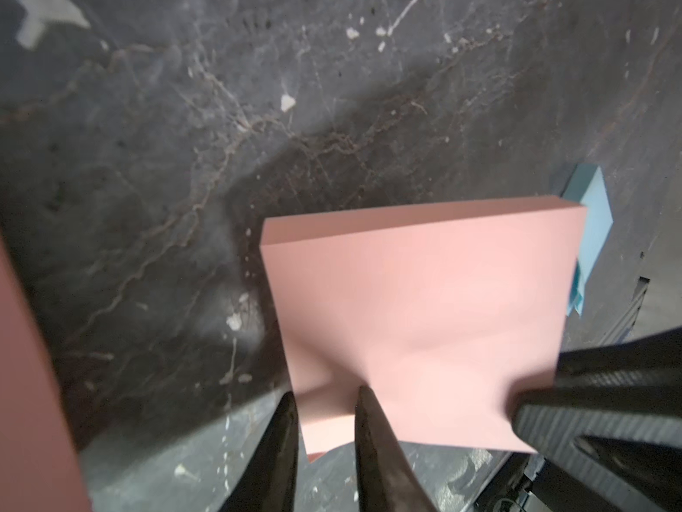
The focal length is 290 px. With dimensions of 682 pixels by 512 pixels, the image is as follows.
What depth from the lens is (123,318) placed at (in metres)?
0.07

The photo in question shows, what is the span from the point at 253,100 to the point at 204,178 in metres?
0.02

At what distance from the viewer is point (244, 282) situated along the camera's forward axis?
8.0 cm

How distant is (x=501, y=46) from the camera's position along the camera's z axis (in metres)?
0.11

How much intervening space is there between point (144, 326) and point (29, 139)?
41mm

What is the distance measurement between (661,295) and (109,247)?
656mm

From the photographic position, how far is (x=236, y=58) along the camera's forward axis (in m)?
0.06

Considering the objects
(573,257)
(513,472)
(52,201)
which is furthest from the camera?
(513,472)

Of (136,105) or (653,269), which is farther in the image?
(653,269)

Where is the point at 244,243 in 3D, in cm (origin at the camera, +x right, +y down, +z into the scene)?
(-2.6, -0.3, 7.7)

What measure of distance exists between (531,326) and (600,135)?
0.608ft

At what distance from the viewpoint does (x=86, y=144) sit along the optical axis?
53 mm

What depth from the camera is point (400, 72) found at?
0.09 metres

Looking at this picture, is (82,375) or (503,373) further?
(503,373)

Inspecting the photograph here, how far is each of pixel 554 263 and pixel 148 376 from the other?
0.345 ft

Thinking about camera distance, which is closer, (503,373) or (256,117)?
(256,117)

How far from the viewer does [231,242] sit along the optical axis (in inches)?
2.93

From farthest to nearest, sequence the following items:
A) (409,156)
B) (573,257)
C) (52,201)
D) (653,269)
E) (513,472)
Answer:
(653,269) → (513,472) → (409,156) → (573,257) → (52,201)

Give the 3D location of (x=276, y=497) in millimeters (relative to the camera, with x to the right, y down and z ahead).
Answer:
(-15, 53, 69)

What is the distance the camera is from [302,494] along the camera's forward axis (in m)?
0.13

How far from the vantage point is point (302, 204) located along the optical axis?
83mm

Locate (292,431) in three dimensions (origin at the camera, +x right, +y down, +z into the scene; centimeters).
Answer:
(-1.4, 4.8, 8.6)

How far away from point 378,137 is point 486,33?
0.06 metres
